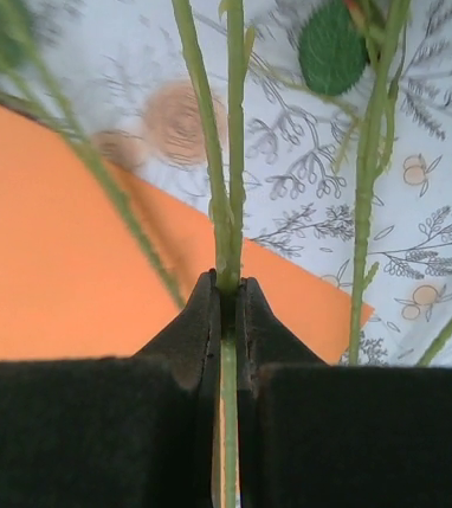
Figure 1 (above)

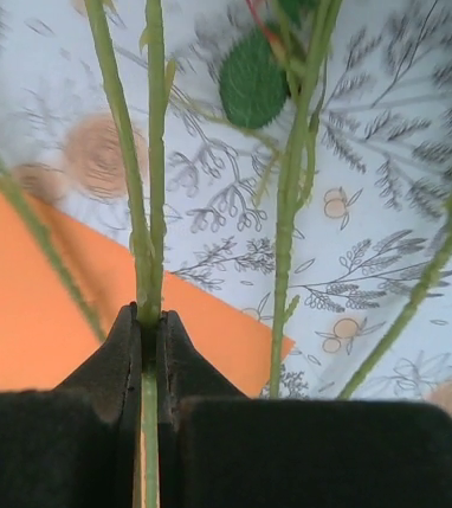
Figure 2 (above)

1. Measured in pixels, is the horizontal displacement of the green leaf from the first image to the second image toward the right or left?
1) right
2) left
2
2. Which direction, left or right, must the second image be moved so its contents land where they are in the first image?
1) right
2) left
1
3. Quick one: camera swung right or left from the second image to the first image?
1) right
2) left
2
